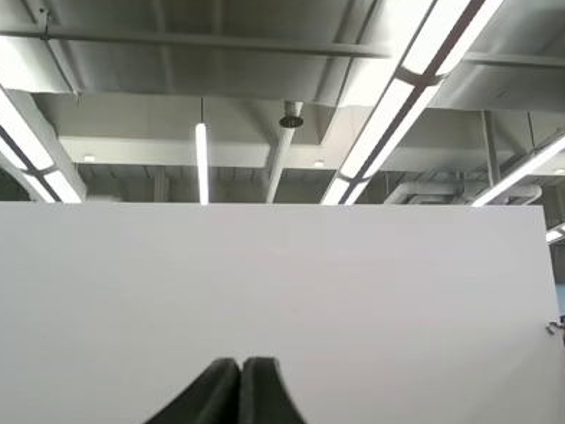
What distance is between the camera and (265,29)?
2132 millimetres

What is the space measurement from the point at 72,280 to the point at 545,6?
2011mm

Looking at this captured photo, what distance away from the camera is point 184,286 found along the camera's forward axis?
2.026 feet

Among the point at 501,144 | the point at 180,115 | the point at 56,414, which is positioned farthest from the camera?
the point at 501,144

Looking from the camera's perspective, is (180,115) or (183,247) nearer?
(183,247)

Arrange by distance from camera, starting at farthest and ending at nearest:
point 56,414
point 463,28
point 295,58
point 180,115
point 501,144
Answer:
point 501,144 > point 180,115 > point 295,58 > point 463,28 > point 56,414

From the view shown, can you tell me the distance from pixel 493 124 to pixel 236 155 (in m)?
1.790

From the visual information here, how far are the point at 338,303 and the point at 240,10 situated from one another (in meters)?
1.654

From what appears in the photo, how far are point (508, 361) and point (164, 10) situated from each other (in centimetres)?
181.7

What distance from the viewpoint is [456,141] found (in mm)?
3785

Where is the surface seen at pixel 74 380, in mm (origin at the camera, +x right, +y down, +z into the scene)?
(-216, 175, 579)

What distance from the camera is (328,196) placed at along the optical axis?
3.444 metres

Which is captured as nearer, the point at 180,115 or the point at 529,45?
the point at 529,45

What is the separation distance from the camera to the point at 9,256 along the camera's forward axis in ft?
2.005

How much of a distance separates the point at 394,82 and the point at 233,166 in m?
1.972

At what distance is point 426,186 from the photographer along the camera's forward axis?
170.15 inches

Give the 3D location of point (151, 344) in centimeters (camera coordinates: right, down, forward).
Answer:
(-13.9, 14.2, 59.6)

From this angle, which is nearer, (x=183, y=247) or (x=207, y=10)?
(x=183, y=247)

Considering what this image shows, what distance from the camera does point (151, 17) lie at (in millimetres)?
2092

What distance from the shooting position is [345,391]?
59.9 centimetres

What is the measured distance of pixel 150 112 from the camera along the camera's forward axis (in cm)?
332.2

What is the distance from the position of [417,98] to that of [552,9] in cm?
58.3

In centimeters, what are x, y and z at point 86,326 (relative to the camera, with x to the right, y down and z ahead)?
(-20.7, 12.3, 59.6)
